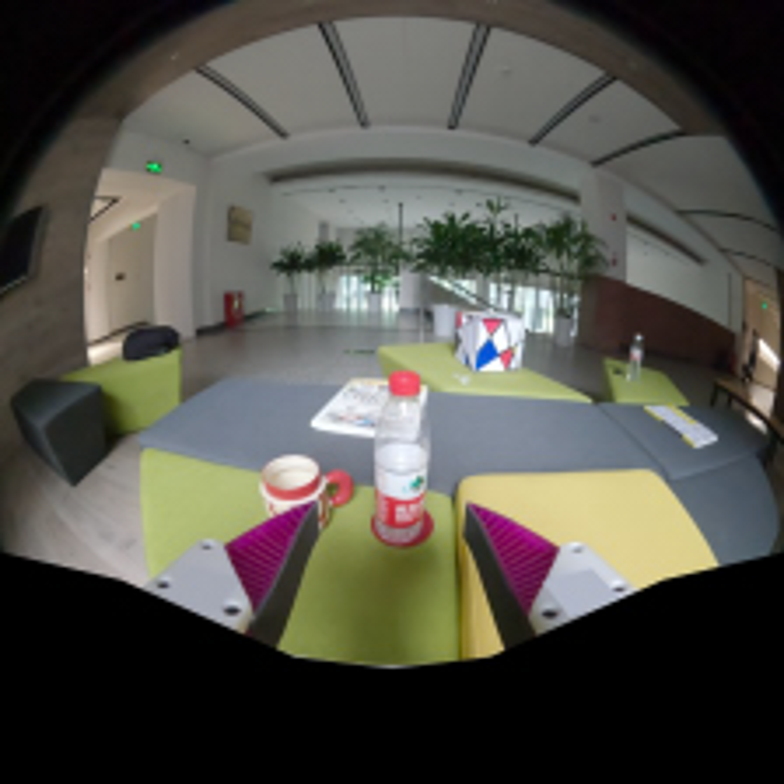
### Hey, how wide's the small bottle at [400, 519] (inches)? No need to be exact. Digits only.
2

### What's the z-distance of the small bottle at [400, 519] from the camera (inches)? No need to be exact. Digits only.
14

